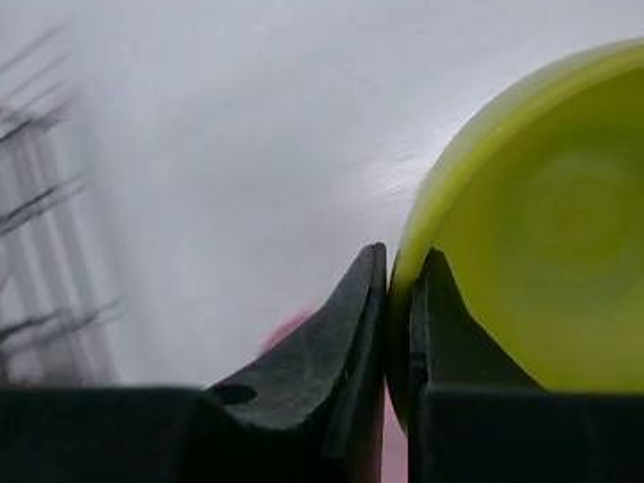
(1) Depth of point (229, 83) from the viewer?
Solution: ~0.50 m
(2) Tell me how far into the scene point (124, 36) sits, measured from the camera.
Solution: ~0.56 m
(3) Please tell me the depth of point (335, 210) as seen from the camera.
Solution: ~0.46 m
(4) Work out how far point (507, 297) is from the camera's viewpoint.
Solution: ~0.18 m
